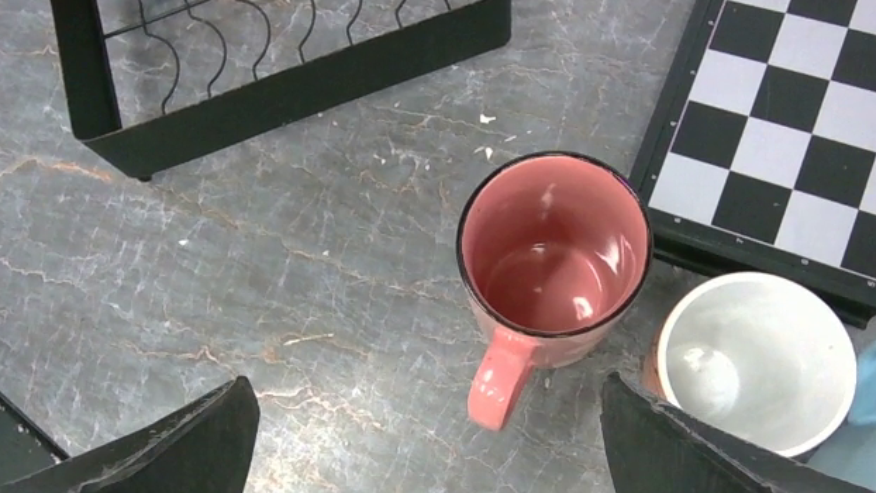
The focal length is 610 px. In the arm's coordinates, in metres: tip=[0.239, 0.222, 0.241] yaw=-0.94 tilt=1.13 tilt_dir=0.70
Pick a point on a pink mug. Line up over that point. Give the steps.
Pink mug: at (554, 235)
Spot straight below the gripper: (483, 437)
Error right in the image ≈ 0.047 m
Error up in the image ≈ 0.117 m
Image right, in the arm's axes = (cos(yaw), sin(yaw)) = (cos(-0.94), sin(-0.94)) = (0.590, -0.808)
Image up, in the arm's axes = (-sin(yaw), cos(yaw)) = (0.808, 0.590)
Move = error right × image right + error up × image up = 0.047 × (0.590, -0.808) + 0.117 × (0.808, 0.590) = (0.122, 0.031) m
Goal = tip + move = (0.239, 0.222) + (0.122, 0.031) = (0.361, 0.253) m
Distance to move = √(0.122² + 0.031²) = 0.126 m
Already lined up (within 0.02 m)? 0.126 ≥ 0.02, so no
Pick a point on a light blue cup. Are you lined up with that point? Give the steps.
Light blue cup: at (856, 455)
Spot straight below the gripper: (483, 437)
Error right in the image ≈ 0.173 m
Error up in the image ≈ -0.014 m
Image right, in the arm's axes = (cos(yaw), sin(yaw)) = (cos(-0.94), sin(-0.94)) = (0.590, -0.808)
Image up, in the arm's axes = (-sin(yaw), cos(yaw)) = (0.808, 0.590)
Move = error right × image right + error up × image up = 0.173 × (0.590, -0.808) + (-0.014) × (0.808, 0.590) = (0.091, -0.148) m
Goal = tip + move = (0.239, 0.222) + (0.091, -0.148) = (0.330, 0.074) m
Distance to move = √(0.091² + (-0.148)²) = 0.174 m
Lined up (within 0.02 m)? 0.174 ≥ 0.02, so no
